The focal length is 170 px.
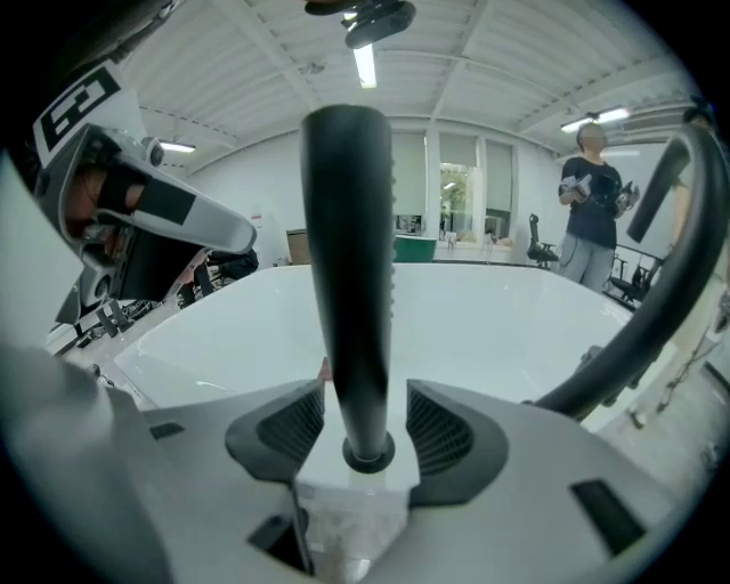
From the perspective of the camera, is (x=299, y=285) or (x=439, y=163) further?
(x=439, y=163)

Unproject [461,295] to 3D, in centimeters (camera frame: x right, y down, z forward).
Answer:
(39.8, 1.0, 68.1)

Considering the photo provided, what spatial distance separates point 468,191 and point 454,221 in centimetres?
65.7

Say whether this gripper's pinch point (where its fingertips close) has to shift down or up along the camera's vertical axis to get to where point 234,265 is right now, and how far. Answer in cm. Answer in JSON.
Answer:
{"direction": "up", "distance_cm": 46.0}

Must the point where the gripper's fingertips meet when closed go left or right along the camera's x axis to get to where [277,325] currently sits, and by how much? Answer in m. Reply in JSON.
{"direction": "left", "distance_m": 0.344}

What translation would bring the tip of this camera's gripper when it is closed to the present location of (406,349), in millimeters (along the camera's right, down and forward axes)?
(180, 200, 638)

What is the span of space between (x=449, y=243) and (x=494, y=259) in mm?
1047

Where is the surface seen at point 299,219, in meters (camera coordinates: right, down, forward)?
(-1.304, -1.406, 2.978)

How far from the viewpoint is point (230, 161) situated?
2449 millimetres

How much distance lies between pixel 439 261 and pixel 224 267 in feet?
11.912

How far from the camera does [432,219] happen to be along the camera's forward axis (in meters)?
2.880

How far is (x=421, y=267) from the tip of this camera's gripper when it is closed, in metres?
0.638

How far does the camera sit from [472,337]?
702mm

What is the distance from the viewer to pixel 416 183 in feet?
9.009

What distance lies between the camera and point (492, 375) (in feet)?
2.146

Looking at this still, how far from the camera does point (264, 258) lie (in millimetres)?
2996

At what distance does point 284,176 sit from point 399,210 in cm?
226.6

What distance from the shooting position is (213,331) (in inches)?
16.53

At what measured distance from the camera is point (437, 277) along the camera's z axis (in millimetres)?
680

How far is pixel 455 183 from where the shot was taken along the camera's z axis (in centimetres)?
265.2

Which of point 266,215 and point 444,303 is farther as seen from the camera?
point 266,215

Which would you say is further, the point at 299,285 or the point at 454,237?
the point at 454,237

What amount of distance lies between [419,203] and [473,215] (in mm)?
1120

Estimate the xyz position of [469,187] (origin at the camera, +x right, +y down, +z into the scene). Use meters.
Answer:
(1.905, -2.000, 2.655)

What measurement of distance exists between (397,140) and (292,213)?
92.58 inches
